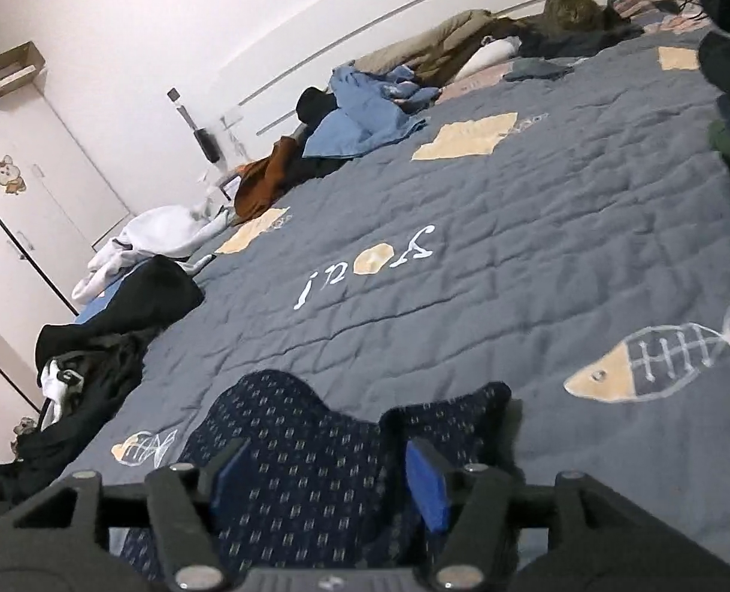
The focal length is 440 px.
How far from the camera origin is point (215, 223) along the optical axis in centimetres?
124.8

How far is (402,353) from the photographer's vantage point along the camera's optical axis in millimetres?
398

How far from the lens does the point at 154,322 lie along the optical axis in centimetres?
79.5

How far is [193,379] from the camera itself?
22.26 inches

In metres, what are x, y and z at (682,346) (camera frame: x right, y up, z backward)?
(0.207, -0.026, -0.233)

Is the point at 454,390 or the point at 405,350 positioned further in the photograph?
the point at 405,350

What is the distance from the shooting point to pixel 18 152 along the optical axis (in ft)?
6.213

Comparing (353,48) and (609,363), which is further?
(353,48)

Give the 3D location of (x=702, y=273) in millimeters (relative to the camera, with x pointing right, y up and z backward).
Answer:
(256, 25, -266)

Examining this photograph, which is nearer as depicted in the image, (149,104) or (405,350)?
(405,350)

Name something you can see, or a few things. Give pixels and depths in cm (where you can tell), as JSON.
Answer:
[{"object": "grey bedspread", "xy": [545, 252], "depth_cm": 39.6}, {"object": "navy patterned garment", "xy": [299, 449]}]

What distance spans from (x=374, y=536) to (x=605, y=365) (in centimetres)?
18.4

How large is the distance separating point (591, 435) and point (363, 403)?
0.639ft

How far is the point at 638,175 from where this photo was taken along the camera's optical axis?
1.326ft

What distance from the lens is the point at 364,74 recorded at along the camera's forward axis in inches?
47.58

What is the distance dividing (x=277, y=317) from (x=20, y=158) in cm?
241.7

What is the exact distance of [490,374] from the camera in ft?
1.047

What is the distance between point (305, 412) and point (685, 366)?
0.820 ft
